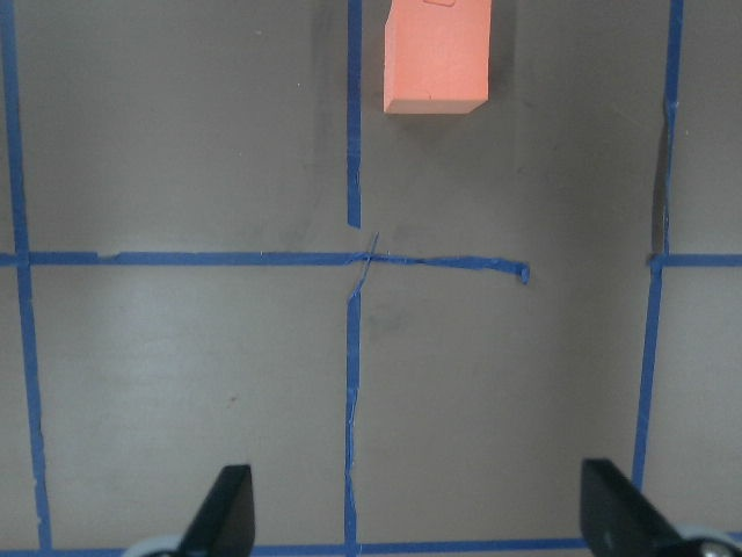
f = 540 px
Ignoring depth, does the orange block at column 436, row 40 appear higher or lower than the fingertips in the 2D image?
Higher
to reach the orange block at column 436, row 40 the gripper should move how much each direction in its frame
Right: 2.5 cm / up: 18.6 cm / forward: 18.8 cm
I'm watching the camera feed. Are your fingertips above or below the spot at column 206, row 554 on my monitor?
Above
